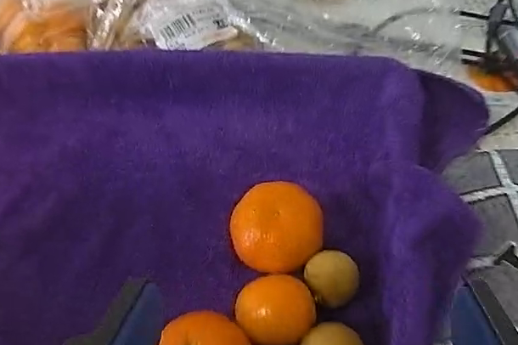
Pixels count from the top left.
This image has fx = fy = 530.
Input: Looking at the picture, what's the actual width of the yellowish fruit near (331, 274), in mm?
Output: About 22 millimeters, judging by the image.
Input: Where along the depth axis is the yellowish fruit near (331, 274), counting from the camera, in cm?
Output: Roughly 21.6 centimeters from the viewpoint.
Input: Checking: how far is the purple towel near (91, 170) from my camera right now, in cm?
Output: That's 28.5 centimeters.
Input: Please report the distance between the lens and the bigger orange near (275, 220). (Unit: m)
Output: That's 0.221 meters.
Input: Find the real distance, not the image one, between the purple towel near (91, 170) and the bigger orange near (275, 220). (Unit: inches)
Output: approx 5.1 inches
